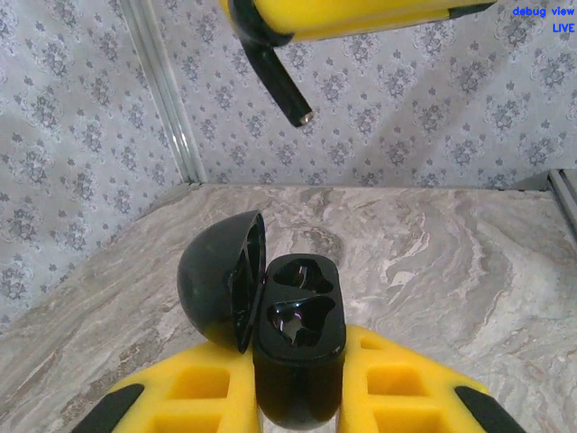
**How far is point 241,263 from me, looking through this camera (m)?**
0.076

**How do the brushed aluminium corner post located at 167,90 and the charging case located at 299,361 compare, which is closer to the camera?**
charging case

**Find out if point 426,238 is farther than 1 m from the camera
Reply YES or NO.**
NO.

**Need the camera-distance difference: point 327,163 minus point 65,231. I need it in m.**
0.160

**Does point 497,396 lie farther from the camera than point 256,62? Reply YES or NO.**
YES.

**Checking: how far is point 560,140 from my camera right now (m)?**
0.570

